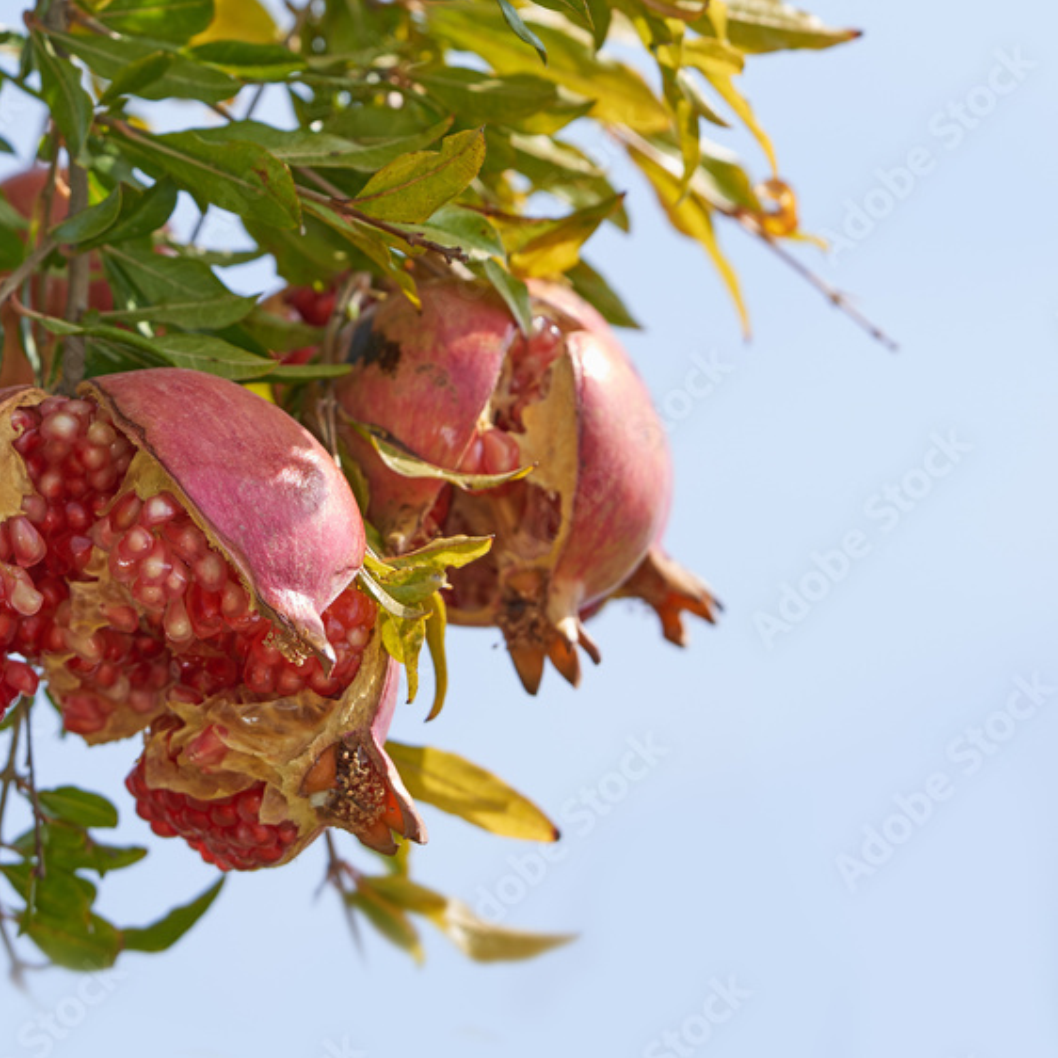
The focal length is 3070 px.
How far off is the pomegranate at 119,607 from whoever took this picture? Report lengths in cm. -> 58.2 cm.
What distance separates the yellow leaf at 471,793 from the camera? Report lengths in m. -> 0.662 m.
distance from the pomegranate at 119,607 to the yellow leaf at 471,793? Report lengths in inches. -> 4.7 in.
